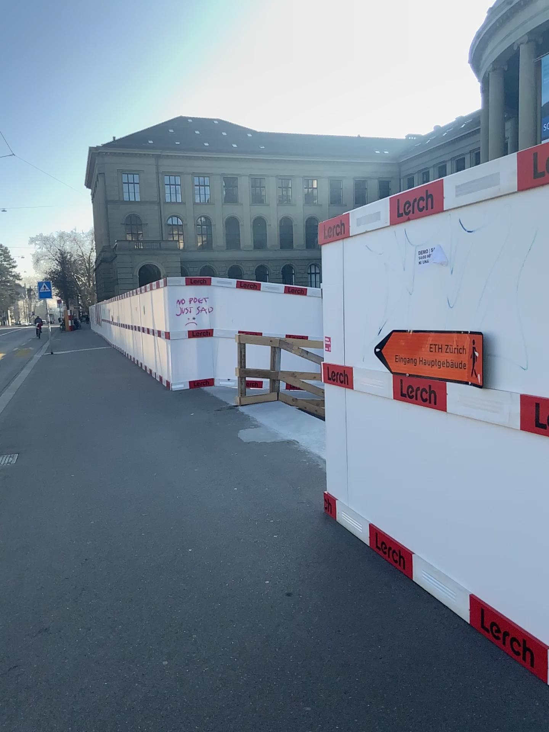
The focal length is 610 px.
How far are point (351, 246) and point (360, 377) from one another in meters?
0.83

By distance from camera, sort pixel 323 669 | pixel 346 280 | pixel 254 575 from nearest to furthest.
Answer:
pixel 323 669
pixel 254 575
pixel 346 280

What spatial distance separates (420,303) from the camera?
3160 millimetres

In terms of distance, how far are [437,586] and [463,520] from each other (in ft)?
1.55

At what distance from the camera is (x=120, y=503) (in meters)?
4.83

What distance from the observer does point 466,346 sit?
110 inches

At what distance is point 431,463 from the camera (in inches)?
122

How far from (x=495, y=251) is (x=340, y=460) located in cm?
204

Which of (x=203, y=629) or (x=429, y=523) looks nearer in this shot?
(x=203, y=629)

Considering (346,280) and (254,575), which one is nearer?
(254,575)

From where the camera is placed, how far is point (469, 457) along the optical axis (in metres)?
2.81

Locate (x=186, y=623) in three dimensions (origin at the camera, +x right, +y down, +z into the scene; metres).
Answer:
(-0.43, 1.31, 3.00)

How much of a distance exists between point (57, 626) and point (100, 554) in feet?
2.67

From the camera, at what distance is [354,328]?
386 centimetres

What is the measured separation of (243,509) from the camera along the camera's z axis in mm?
4613

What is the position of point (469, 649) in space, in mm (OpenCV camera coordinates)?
(852, 1268, 2643)

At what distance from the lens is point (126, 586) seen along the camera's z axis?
3408 millimetres

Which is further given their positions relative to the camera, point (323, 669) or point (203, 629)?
point (203, 629)

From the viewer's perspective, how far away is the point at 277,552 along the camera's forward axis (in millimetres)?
3785

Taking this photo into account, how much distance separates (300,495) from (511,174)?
3178 mm

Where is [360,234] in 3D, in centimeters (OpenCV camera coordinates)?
(53, -75, 371)

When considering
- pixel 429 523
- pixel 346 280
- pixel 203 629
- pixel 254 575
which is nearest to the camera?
pixel 203 629

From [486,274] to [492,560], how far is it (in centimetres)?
127
